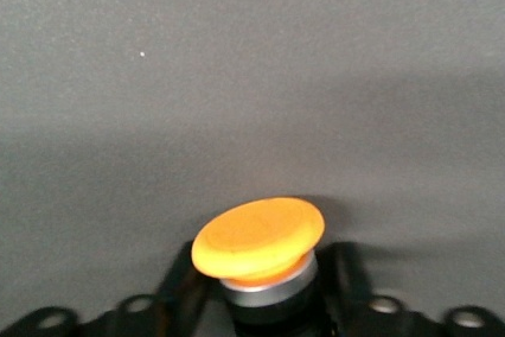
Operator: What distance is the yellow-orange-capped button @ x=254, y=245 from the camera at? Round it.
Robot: approx. 13 centimetres
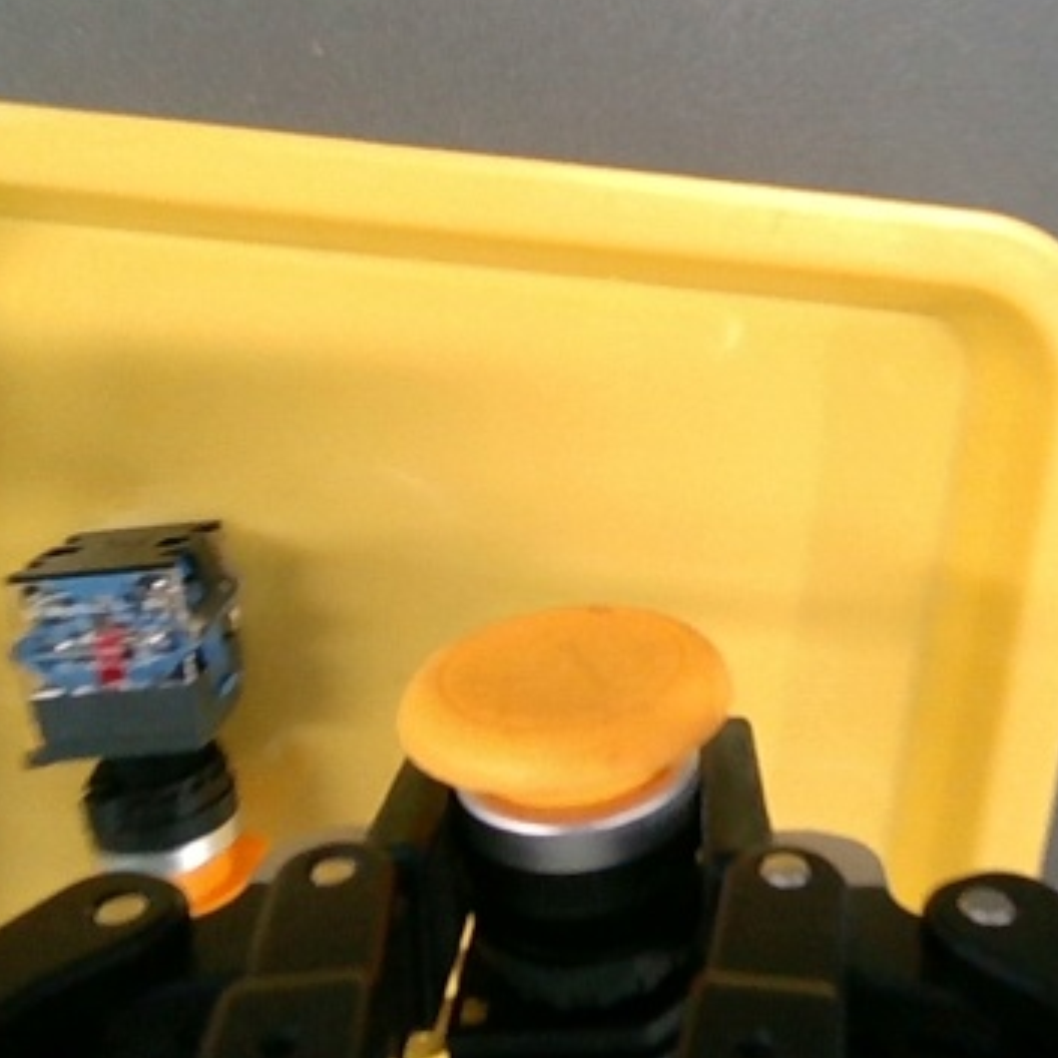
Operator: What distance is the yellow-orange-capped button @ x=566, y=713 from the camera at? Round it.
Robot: approx. 13 centimetres
